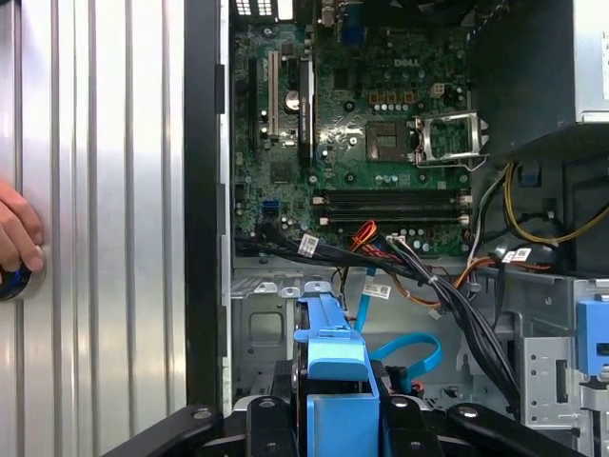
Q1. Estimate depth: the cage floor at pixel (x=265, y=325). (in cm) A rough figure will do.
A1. Its depth is about 40 cm.

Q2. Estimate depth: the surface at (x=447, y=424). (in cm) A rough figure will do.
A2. Its depth is about 11 cm.

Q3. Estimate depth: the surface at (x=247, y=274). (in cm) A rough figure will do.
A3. Its depth is about 40 cm.

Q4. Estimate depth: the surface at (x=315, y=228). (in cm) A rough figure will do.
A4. Its depth is about 39 cm.

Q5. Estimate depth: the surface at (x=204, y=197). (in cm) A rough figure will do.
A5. Its depth is about 23 cm.

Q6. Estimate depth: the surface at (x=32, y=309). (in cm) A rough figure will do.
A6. Its depth is about 40 cm.

